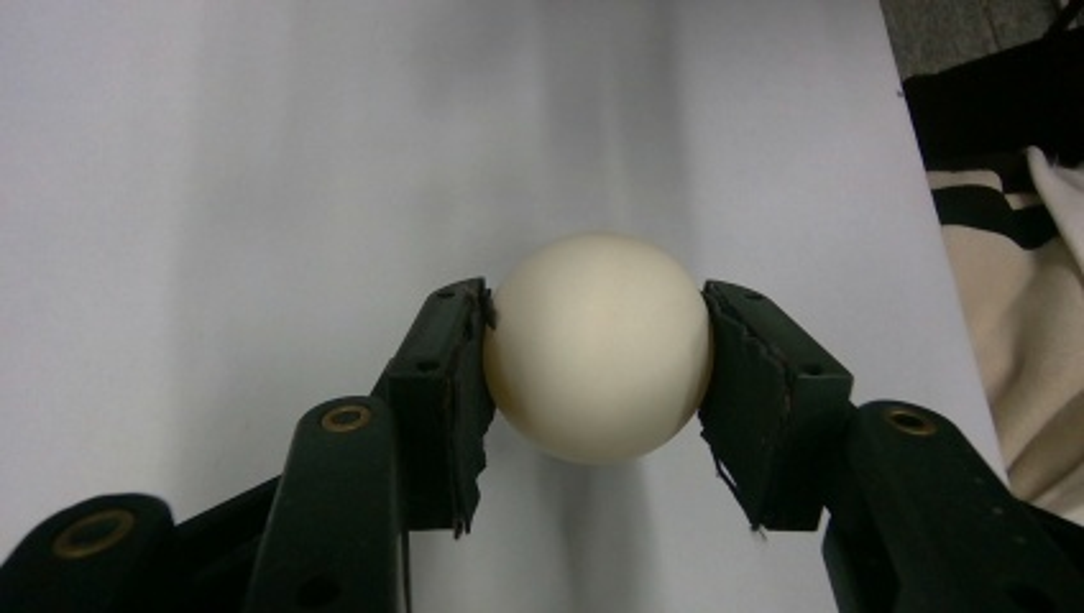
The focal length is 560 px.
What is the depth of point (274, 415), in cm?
13.6
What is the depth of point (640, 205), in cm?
15.4
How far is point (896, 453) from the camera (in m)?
0.058
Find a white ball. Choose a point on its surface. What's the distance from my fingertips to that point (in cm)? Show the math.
Where the fingertips would meet: pixel (592, 338), depth ≈ 11.2 cm
White ball: pixel (599, 338), depth ≈ 7.3 cm
Forward = object depth - fingertip depth = 7.3 - 11.2 = -3.9 cm
Right of the fingertips ≈ -0.3 cm
Down from the fingertips ≈ -0.2 cm
Total distance = √(forward² + right² + down²) = √((-3.9)² + (-0.3)² + (-0.2)²) = 3.9 cm
